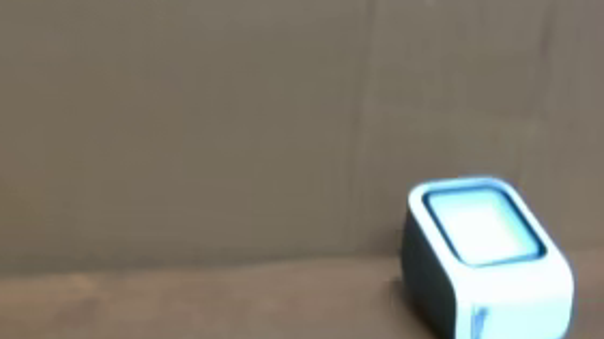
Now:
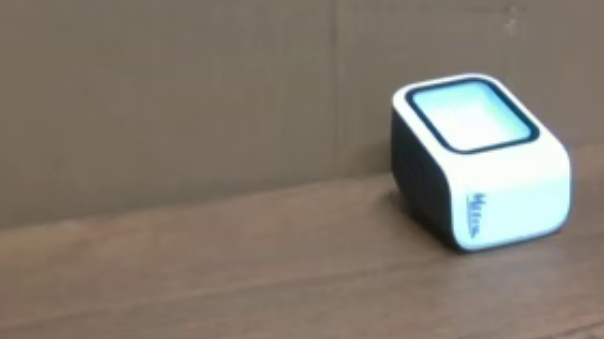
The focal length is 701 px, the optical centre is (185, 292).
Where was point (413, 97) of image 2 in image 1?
[429, 199]
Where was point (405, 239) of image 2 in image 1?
[407, 337]
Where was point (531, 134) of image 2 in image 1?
[539, 251]
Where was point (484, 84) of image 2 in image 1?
[498, 192]
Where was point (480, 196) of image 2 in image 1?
[484, 310]
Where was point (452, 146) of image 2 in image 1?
[462, 258]
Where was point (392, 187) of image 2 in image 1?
[398, 275]
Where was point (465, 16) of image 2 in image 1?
[486, 117]
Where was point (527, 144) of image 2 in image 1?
[534, 262]
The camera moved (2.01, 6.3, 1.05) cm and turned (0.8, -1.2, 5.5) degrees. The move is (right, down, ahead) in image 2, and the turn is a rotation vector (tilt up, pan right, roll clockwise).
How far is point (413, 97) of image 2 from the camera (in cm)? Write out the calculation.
In image 1: (429, 199)
Lens distortion: small
Without the rotation = (429, 199) rotated by (-0.8, 1.2, -5.5) degrees = (435, 185)
Disparity in y = 185 − 97 = 88 px
Pixels from centre = 185 − 292 = -107 px
Depth = (focal length × move down − pixels from centre × move ahead) ÷ disparity = (701 × 6.3 − (-107) × 1.05) ÷ 88 = (4416.3 − (-112.35)) ÷ 88 = 4528.65 ÷ 88 = 51.5 cm
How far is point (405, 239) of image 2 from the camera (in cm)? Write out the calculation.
In image 1: (407, 337)
Lens distortion: small
Without the rotation = (407, 337) rotated by (-0.8, 1.2, -5.5) degrees = (427, 325)
Disparity in y = 325 − 239 = 86 px
Pixels from centre = 325 − 292 = 33 px
Depth = (focal length × move down − pixels from centre × move ahead) ÷ disparity = (701 × 6.3 − 33 × 1.05) ÷ 86 = (4416.3 − 34.65) ÷ 86 = 4381.65 ÷ 86 = 50.9 cm
